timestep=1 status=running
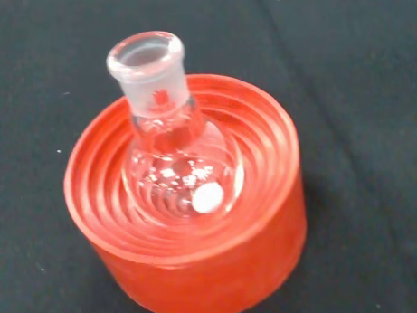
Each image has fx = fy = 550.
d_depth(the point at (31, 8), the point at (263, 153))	7.1in
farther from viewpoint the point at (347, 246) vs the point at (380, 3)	the point at (380, 3)
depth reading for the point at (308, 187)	10.2in
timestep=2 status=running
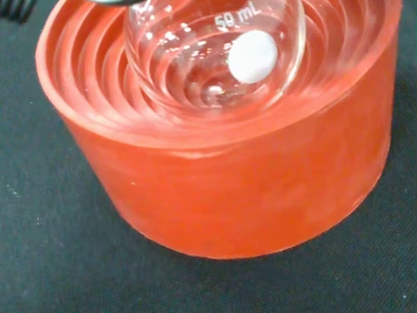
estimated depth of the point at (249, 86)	5.4in
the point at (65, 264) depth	6.4in
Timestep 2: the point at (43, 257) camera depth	6.6in
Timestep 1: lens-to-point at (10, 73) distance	14.1in
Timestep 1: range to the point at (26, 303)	9.8in
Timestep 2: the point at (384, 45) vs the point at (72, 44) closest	the point at (384, 45)
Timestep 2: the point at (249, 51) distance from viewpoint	5.2in
